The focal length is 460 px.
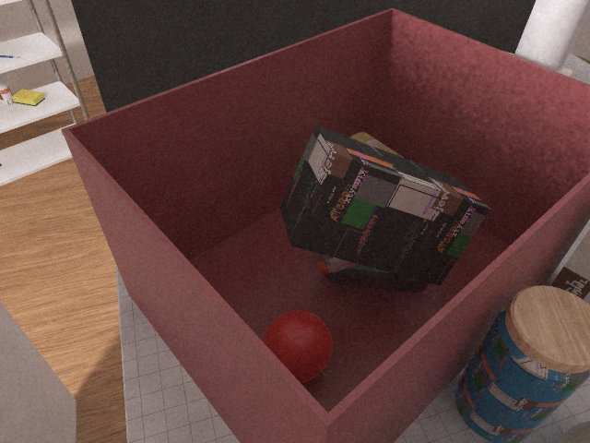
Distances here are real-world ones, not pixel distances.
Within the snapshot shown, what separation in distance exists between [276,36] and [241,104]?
47.5 cm

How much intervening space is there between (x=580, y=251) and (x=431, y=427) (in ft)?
0.684

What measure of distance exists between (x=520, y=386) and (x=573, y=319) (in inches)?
2.44

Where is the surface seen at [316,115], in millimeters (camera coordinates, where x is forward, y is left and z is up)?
(558, -26, 129)

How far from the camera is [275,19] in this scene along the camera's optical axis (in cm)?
85.4

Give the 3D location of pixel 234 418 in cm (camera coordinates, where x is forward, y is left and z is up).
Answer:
(37.0, 4.9, -15.9)

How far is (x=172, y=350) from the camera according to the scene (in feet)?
1.492

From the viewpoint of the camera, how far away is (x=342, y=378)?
44.6 centimetres

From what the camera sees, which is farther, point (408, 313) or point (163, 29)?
point (163, 29)

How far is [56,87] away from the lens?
84.54 inches

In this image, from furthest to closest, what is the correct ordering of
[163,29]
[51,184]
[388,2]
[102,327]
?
1. [51,184]
2. [102,327]
3. [388,2]
4. [163,29]

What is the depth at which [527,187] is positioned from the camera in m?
0.517

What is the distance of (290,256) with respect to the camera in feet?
1.821

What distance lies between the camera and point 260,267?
0.542 metres

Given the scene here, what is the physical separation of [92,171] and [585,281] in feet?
1.435

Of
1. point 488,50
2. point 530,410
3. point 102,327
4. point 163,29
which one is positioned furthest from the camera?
point 102,327

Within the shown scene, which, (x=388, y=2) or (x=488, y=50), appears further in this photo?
(x=388, y=2)

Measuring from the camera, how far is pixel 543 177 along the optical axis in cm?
49.7

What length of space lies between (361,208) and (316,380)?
0.584ft

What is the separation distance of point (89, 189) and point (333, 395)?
28.9 cm

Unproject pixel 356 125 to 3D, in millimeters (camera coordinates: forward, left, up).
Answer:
(629, -84, 131)

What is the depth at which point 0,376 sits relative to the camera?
921 mm
